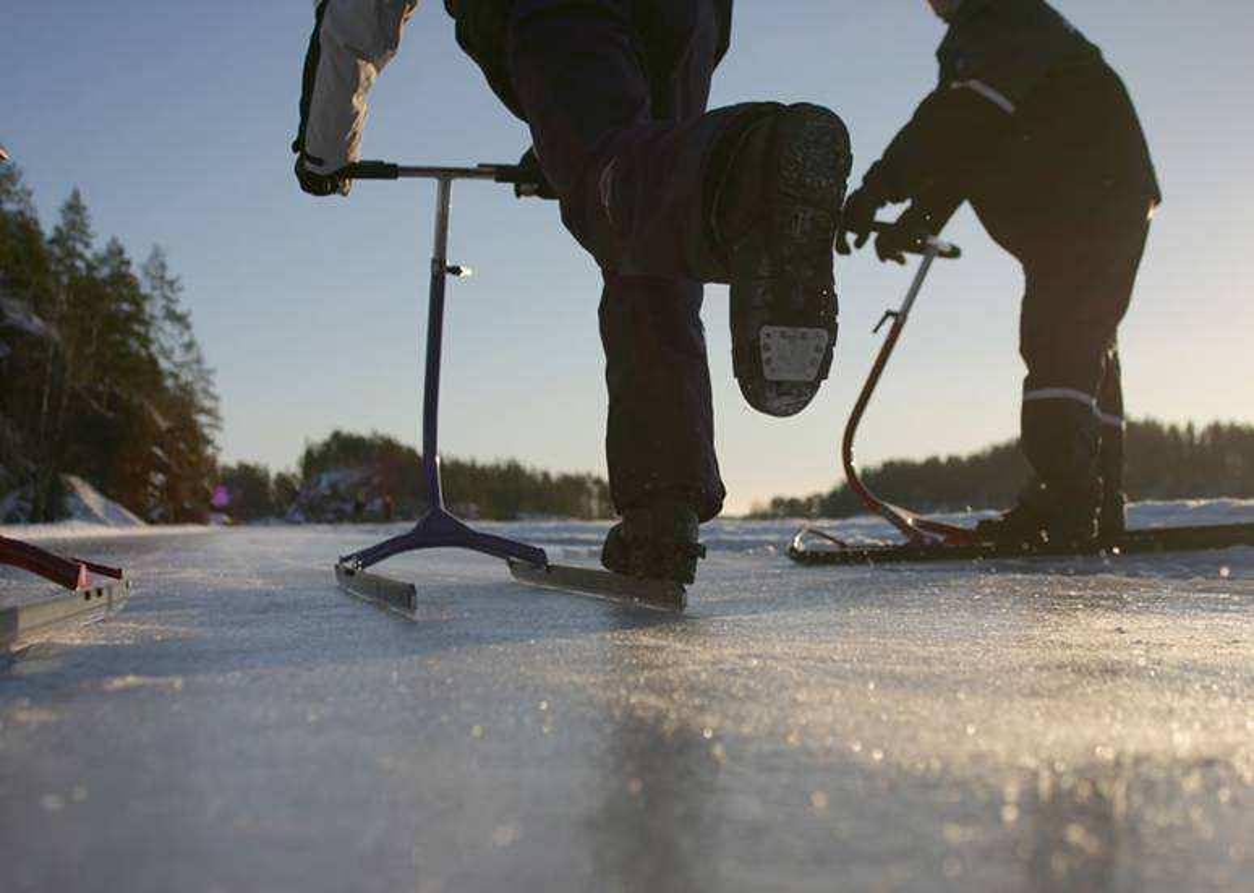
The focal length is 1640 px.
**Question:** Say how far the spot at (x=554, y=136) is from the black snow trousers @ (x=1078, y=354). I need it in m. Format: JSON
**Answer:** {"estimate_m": 2.13}

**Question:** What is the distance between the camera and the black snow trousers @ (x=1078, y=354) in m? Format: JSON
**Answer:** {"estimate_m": 4.49}

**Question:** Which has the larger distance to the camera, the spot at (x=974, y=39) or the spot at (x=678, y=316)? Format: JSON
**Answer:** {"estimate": "spot at (x=974, y=39)"}

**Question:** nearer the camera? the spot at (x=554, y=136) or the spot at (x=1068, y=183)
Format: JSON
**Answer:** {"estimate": "spot at (x=554, y=136)"}

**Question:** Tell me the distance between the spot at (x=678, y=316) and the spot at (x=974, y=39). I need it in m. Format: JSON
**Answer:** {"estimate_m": 1.82}

